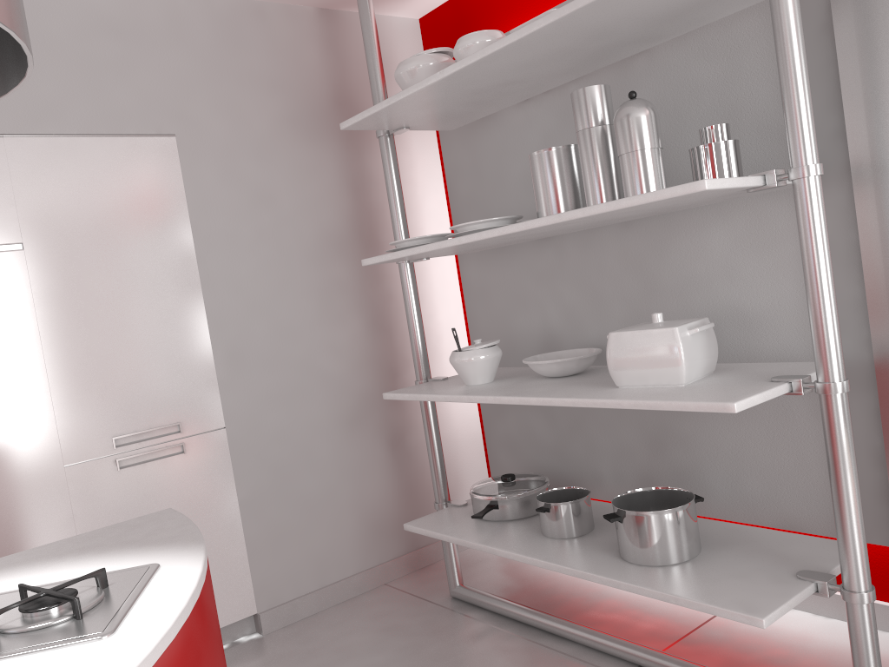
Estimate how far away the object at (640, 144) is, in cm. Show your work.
Opposite edges: (630, 91), (646, 193)
True span ≈ 26.5 cm
Apparent span = √((646 − 630)² + (193 − 91)²) = 103 px
Focal length ≈ 770 px
Distance from the camera = focal length × true span ÷ apparent span = 770 × 26.5 ÷ 103 = 198.1 cm
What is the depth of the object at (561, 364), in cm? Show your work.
Opposite edges: (523, 362), (601, 351)
True span ≈ 27.0 cm
Apparent span = √((601 − 523)² + (362 − 351)²) = 79 px
Distance from the camera = focal length × true span ÷ apparent span = 770 × 27.0 ÷ 79 = 263.2 cm
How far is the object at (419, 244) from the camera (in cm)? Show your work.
Opposite edges: (386, 252), (441, 240)
True span ≈ 20.7 cm
Apparent span = √((441 − 386)² + (252 − 240)²) = 56 px
Distance from the camera = focal length × true span ÷ apparent span = 770 × 20.7 ÷ 56 = 284.6 cm
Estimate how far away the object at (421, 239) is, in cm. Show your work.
Opposite edges: (391, 246), (452, 233)
True span ≈ 23.0 cm
Apparent span = √((452 − 391)² + (246 − 233)²) = 62 px
Distance from the camera = focal length × true span ÷ apparent span = 770 × 23.0 ÷ 62 = 285.6 cm
